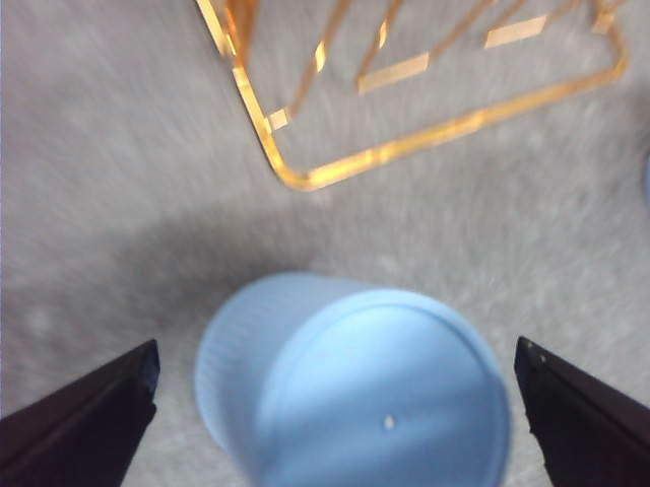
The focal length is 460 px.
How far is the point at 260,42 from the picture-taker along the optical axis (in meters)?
0.226

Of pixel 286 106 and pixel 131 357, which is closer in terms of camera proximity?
pixel 131 357

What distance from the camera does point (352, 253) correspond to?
21.9 centimetres

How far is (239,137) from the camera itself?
215mm

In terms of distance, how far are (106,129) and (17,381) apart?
107mm

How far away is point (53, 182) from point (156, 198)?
0.132 ft

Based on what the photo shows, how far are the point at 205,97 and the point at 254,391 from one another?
0.523 ft

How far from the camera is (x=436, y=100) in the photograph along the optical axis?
0.246 m

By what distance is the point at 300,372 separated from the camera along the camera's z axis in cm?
9.4

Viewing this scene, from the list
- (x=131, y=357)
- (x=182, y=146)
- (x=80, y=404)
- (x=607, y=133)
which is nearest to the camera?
(x=80, y=404)

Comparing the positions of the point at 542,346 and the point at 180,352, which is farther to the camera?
the point at 542,346

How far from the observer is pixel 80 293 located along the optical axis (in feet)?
0.612

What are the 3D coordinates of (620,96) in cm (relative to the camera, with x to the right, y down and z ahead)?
(17.0, -8.8, 28.0)

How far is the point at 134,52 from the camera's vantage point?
8.26 inches

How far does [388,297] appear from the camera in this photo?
0.102m

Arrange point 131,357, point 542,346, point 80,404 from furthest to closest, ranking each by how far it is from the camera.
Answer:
point 542,346, point 131,357, point 80,404

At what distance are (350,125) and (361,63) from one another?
0.035 metres

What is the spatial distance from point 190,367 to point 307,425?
112 mm

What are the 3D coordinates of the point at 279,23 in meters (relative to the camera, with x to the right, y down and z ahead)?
(-0.029, -0.109, 0.231)

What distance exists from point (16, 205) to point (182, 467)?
12.4cm

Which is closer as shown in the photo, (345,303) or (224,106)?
(345,303)

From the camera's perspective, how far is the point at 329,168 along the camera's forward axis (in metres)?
0.224

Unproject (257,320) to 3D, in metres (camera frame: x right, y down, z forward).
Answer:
(-0.023, 0.022, 0.130)
